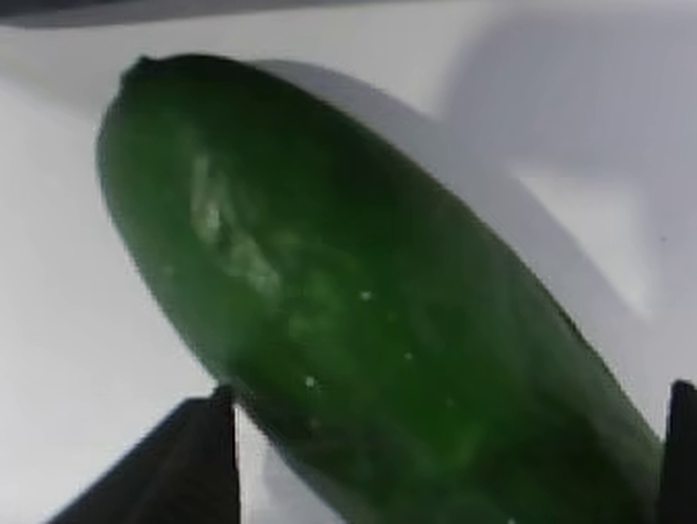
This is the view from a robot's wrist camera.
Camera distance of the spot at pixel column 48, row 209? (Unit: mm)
139 millimeters.

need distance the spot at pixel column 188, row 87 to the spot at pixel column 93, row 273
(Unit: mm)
35 millimeters.

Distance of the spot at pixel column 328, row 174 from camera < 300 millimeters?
Yes.

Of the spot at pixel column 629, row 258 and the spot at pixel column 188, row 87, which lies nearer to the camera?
The spot at pixel column 188, row 87.

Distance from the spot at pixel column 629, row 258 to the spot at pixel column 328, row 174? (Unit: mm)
71 millimeters.

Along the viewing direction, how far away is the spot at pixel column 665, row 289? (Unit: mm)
169 millimeters.

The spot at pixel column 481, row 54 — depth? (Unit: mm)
155 millimeters.

